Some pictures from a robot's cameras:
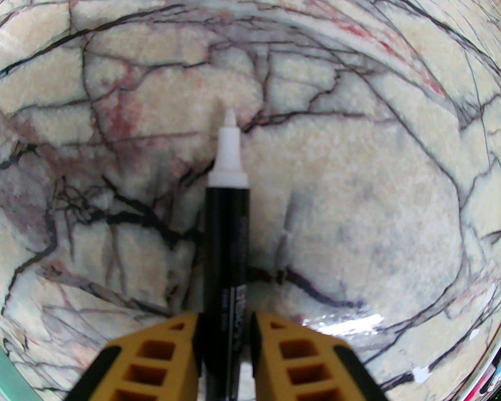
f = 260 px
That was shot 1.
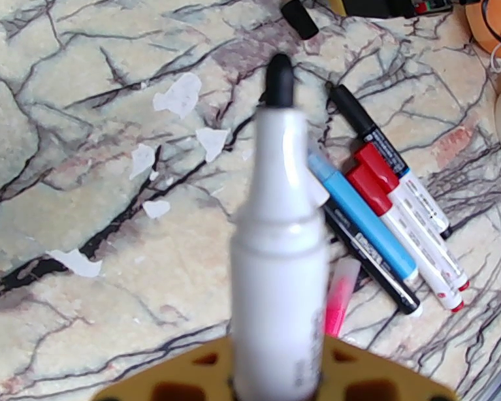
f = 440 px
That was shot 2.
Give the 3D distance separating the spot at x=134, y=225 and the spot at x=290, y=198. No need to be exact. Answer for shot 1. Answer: 0.06 meters
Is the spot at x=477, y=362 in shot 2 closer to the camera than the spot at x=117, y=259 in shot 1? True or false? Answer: false
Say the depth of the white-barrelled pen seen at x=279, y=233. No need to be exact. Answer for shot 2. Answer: 0.06 meters
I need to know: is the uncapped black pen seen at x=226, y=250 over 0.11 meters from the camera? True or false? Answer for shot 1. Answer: false
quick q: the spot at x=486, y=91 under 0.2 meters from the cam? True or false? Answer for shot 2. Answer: false
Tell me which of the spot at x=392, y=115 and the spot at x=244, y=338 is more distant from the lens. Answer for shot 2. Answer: the spot at x=392, y=115
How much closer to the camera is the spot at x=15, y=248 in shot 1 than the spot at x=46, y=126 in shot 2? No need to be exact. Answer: 0.14 meters
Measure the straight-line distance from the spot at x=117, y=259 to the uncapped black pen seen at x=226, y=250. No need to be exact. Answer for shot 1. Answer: 0.05 meters
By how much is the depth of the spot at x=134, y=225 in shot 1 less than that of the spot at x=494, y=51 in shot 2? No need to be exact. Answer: 0.26 meters
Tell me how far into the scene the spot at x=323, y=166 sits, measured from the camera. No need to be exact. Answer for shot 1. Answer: 0.09 meters
